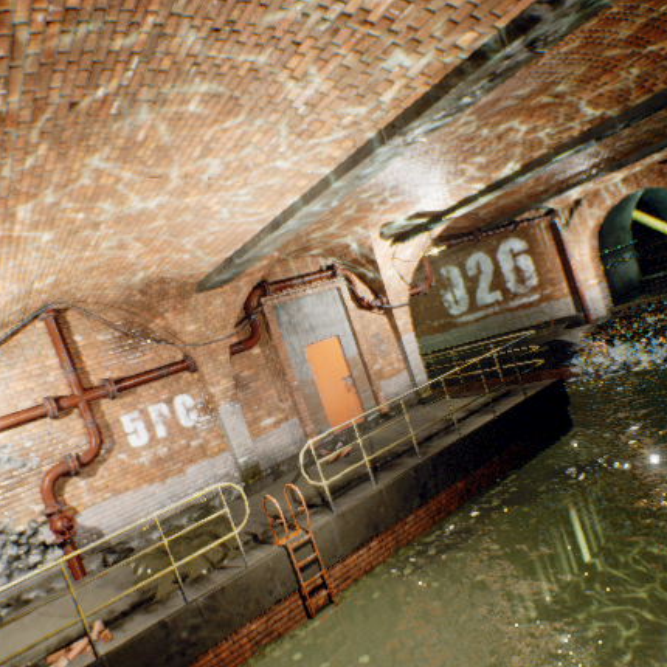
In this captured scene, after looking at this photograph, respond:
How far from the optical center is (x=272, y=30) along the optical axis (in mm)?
3467

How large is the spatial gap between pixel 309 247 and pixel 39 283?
18.8ft

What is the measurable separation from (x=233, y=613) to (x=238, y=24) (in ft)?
22.1

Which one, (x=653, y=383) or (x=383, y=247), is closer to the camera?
(x=383, y=247)

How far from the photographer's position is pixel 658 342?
15680 mm

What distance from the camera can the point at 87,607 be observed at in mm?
6658

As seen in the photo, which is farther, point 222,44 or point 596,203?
point 596,203

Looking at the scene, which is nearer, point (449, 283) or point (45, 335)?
point (45, 335)

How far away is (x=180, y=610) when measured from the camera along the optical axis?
6.07 m

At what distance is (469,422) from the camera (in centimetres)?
1124

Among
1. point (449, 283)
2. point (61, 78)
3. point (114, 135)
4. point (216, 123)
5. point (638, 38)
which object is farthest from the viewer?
point (449, 283)

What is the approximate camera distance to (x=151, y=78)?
3.44 m

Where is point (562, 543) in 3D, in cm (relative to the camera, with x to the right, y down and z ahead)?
(522, 491, 1154)

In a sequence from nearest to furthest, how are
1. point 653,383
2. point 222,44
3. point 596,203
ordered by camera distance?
point 222,44 → point 653,383 → point 596,203

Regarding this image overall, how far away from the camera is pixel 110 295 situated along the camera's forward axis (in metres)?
7.88

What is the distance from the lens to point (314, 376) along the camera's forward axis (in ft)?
36.3

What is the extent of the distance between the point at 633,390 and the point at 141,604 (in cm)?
1571

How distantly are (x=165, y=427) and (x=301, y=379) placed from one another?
126 inches

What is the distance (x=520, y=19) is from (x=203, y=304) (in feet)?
21.0

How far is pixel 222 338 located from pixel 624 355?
516 inches

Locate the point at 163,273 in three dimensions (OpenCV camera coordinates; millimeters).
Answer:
(-2695, -904, 7725)

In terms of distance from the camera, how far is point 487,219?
15230mm

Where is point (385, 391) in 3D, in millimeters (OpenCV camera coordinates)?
(1223, 1498, 12329)
